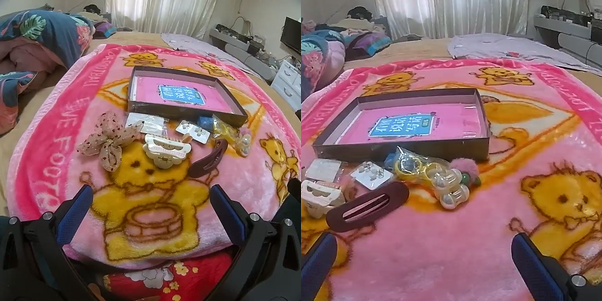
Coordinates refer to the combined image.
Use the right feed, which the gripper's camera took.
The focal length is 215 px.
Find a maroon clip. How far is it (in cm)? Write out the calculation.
Pixel: (367, 209)
Edge pixels: (362, 194), (375, 222)
Size in the image = sqrt((375 - 362)**2 + (222 - 194)**2) = 31 px
Physical size ~ 3.6 cm
Depth = focal length * physical size / size in the image = 215 * 3.6 / 31 = 25.0 cm
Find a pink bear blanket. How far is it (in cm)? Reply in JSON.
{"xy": [436, 270], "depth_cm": 20.2}
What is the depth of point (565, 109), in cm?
42.3
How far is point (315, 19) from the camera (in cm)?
193.9
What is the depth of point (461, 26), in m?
2.272
